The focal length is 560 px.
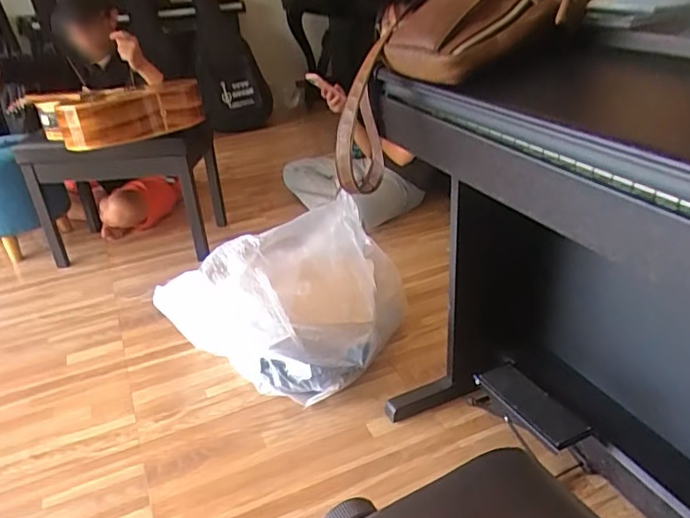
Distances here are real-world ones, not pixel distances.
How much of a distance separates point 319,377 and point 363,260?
0.46m

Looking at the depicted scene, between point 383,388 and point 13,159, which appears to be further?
point 13,159

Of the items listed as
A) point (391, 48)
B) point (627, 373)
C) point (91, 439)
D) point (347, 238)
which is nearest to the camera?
point (391, 48)

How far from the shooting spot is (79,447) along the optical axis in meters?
1.26

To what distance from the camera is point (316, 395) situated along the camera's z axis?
1307 millimetres

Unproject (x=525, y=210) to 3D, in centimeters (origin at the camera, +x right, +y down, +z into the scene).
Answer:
(20.7, -5.6, 64.2)

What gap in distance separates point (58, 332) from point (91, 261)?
1.730 ft

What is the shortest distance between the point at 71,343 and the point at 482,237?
48.56 inches

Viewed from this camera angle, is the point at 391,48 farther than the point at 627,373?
No

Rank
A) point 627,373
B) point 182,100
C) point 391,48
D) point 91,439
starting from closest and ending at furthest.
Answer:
point 391,48
point 627,373
point 91,439
point 182,100

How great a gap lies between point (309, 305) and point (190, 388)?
363 millimetres

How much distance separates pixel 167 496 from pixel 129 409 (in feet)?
1.05

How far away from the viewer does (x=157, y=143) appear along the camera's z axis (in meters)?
1.73

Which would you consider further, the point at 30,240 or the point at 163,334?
the point at 30,240

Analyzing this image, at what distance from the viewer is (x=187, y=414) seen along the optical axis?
1.33m

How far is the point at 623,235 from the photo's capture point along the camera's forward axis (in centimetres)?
52.4

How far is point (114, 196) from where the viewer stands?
2243 mm

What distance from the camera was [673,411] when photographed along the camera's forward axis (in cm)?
105.0

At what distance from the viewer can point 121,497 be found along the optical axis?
1.13m

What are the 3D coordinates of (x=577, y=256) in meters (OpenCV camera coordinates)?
(0.434, -0.004, 1.043)

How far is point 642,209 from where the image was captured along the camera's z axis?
0.49 m

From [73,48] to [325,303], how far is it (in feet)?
6.08

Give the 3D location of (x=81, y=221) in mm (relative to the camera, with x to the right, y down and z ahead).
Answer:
(-1151, -163, 2444)
